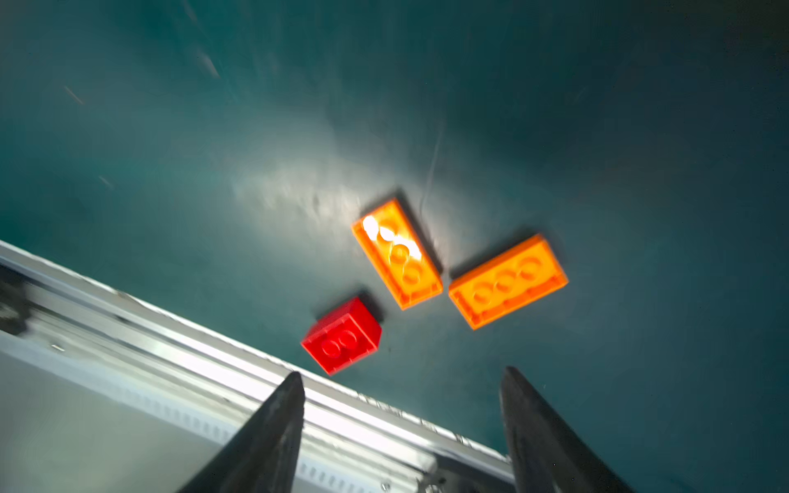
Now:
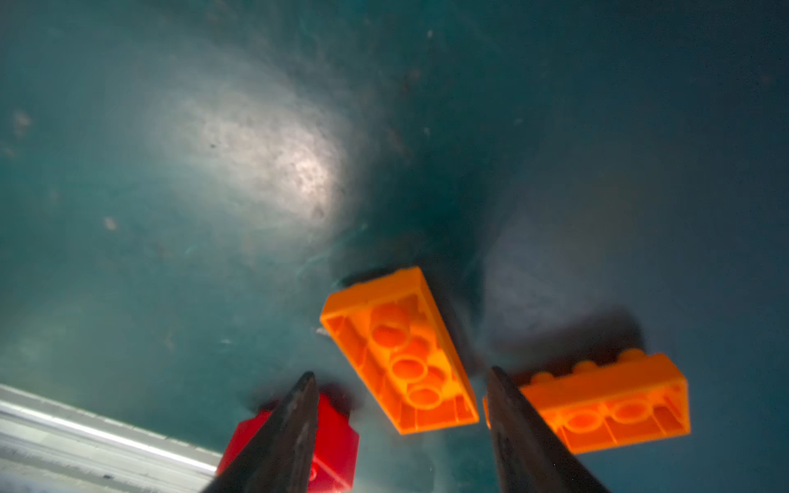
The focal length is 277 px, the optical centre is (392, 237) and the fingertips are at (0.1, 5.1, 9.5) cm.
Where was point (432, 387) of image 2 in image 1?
[414, 270]
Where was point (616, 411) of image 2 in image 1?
[510, 275]
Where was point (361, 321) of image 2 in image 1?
[371, 234]
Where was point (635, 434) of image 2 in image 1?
[527, 294]
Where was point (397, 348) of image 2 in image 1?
[390, 246]
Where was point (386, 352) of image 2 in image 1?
[386, 250]
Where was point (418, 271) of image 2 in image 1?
[396, 201]
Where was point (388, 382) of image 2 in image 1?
[391, 274]
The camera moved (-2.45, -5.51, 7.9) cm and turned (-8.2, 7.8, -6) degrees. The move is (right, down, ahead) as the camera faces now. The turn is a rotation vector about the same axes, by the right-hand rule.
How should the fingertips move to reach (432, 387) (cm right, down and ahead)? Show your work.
Same point in image 1: (414, 270)
Lens distortion: small
With the camera's turn undone = (414, 270) rotated by (8.2, -7.8, 6) degrees = (375, 230)
Disparity in y = 230 − 387 = -157 px
Pixels from centre = 230 − 237 = -7 px
Depth = (focal length × move down − pixels from centre × move ahead) ÷ disparity = (277 × (-5.51) − (-7) × 7.9) ÷ (-157) = (-1526.27 − (-55.3)) ÷ (-157) = -1470.97 ÷ (-157) = 9.4 cm
Right of the camera ≈ 1.4 cm
Down from the camera ≈ 4.8 cm
From the fingertips = (right, down, depth) − fingertips = (1.4, 4.8, 9.4) − (0.1, 5.1, 9.5) = (1.3, -0.3, -0.1) cm
If I closed now, would that point be between the fingertips? yes
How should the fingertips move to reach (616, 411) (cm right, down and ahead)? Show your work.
Same point in image 1: (510, 275)
Lens distortion: small
With the camera's turn undone = (510, 275) rotated by (8.2, -7.8, 6) degrees = (464, 244)
Disparity in y = 244 − 411 = -167 px
Pixels from centre = 244 − 237 = 7 px
Depth = (focal length × move down − pixels from centre × move ahead) ÷ disparity = (277 × (-5.51) − 7 × 7.9) ÷ (-167) = (-1526.27 − 55.3) ÷ (-167) = -1581.57 ÷ (-167) = 9.5 cm
Right of the camera ≈ 7.7 cm
Down from the camera ≈ 5.6 cm
From the fingertips = (right, down, depth) − fingertips = (7.7, 5.6, 9.5) − (0.1, 5.1, 9.5) = (7.6, 0.5, 0.0) cm
If I closed now, would that point be between the fingertips? no
